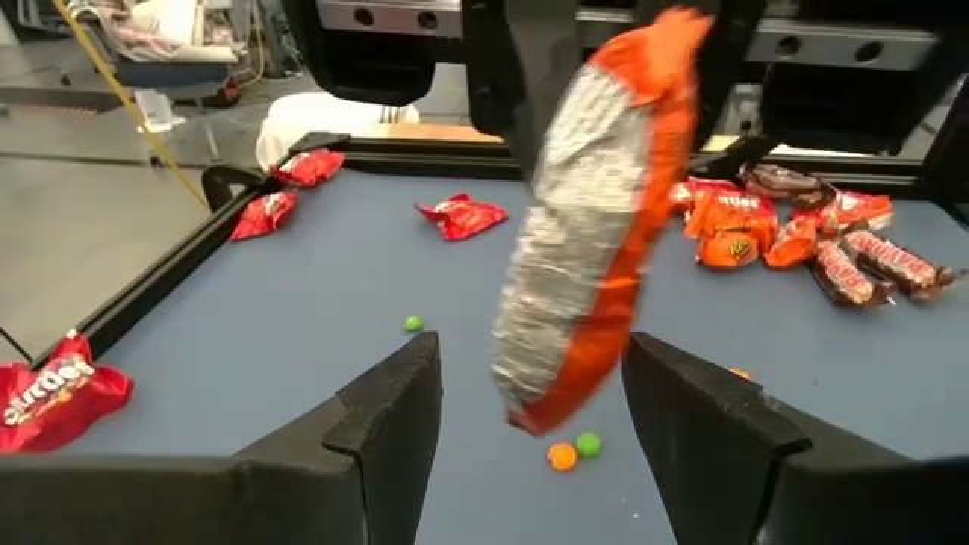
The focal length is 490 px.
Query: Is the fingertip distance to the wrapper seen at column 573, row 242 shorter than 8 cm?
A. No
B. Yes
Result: B
